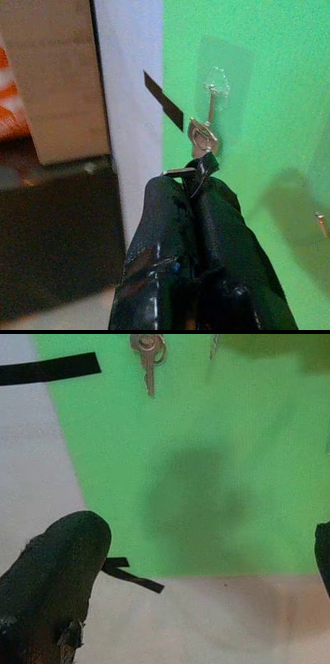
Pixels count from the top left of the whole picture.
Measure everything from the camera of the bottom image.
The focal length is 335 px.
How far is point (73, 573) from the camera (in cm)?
7.6
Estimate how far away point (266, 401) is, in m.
0.275
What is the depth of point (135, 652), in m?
0.496
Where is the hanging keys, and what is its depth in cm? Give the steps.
Position in the image: (148, 348)
Edges: (138, 354), (165, 345)
Size in pixels = sqrt((165 - 138)^2 + (354 - 345)^2) = 28 px
True size: about 2.2 cm
Depth = focal length * true size / size in pixels = 335 * 2.2 / 28 = 26.3 cm
